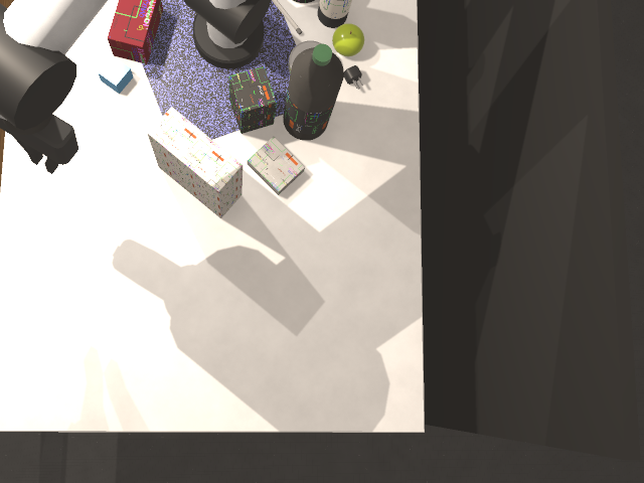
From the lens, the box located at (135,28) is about 1.5 m away.
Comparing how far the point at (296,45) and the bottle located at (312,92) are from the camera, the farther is the point at (296,45).
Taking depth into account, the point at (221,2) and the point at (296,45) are 0.2 m apart.
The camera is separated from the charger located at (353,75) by 1.6 m.
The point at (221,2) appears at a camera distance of 1.4 m.
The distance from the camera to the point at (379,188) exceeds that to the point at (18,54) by 0.6 m.
